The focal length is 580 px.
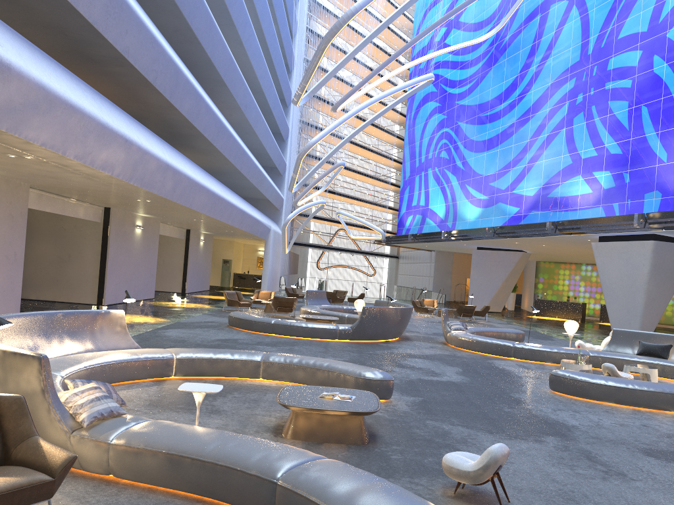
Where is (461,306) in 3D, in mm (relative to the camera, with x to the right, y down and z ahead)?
(5689, 1537, 26605)

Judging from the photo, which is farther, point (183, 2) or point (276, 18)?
point (276, 18)

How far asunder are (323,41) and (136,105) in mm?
6519

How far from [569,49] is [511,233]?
906 cm

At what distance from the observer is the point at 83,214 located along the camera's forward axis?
1896 cm

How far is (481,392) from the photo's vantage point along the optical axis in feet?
32.3

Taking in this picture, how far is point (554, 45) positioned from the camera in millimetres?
28610

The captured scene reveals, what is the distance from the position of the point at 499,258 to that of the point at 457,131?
8.64 meters

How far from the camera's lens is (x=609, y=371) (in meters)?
11.2

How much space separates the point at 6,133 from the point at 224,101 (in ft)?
63.5

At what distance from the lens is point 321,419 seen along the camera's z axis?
637 centimetres

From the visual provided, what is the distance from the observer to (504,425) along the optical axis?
773cm

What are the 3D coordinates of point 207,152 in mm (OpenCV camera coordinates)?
(-5835, -5428, 26320)

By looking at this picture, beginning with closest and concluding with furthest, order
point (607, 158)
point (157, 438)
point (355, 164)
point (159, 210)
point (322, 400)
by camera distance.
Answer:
point (157, 438) < point (322, 400) < point (159, 210) < point (607, 158) < point (355, 164)

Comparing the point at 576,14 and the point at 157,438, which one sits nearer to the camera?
the point at 157,438

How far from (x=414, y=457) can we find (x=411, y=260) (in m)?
53.3

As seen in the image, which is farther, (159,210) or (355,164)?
(355,164)

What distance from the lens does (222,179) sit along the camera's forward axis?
34.6 meters

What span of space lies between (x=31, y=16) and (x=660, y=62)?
2143 centimetres

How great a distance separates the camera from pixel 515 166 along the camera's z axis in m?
31.1

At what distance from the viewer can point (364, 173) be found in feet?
190

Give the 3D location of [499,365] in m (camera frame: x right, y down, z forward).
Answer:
(3.71, 2.13, 13.34)

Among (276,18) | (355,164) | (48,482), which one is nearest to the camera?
(48,482)
